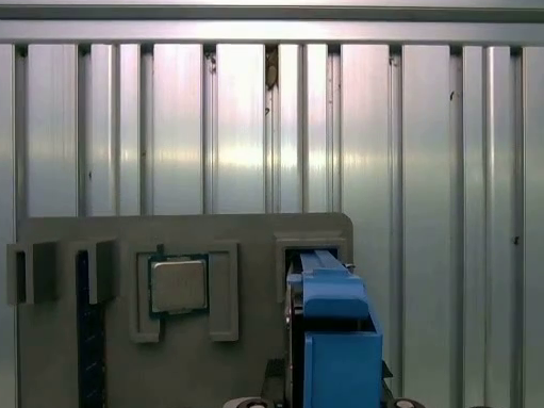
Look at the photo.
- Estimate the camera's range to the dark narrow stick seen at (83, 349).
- 245 millimeters.
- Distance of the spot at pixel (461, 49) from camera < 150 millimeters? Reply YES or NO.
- NO.
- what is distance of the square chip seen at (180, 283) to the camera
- 255 millimeters.
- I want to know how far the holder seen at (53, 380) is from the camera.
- 266 millimeters.
